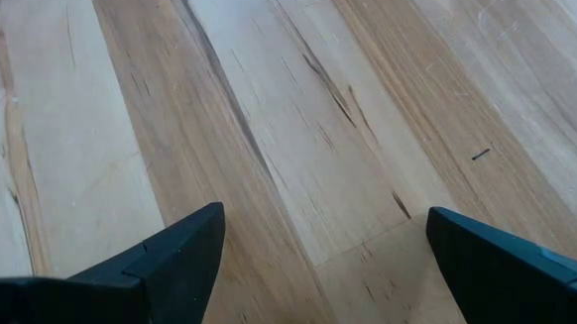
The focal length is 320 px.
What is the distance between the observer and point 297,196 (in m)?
0.122

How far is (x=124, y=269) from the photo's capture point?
0.202 ft

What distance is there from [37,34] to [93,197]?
9.4 cm

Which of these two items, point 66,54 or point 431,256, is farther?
point 66,54

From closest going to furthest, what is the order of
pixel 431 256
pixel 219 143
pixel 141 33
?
pixel 431 256 < pixel 219 143 < pixel 141 33

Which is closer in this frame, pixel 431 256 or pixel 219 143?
pixel 431 256

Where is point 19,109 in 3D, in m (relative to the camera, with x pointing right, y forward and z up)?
(-0.122, 0.150, 0.024)

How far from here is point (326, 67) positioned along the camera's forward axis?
13.6 cm

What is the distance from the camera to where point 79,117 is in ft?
0.476

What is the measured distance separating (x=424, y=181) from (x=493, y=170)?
0.025 m

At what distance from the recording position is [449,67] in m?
0.129

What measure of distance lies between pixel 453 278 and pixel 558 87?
9.0 cm

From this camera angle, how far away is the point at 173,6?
0.157 meters

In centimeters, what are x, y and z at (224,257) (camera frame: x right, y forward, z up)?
(-2.3, 11.9, -3.5)

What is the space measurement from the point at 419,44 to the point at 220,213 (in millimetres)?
106

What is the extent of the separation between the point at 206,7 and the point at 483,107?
130 mm

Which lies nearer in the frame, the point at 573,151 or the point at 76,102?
the point at 573,151

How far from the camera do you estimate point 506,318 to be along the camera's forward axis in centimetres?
7.2

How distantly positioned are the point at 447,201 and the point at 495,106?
0.142ft

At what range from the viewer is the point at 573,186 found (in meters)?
0.109

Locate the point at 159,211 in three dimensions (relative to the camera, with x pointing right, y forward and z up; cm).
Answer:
(-5.1, 12.8, -1.9)

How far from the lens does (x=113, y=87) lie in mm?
147

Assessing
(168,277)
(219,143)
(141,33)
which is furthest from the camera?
(141,33)
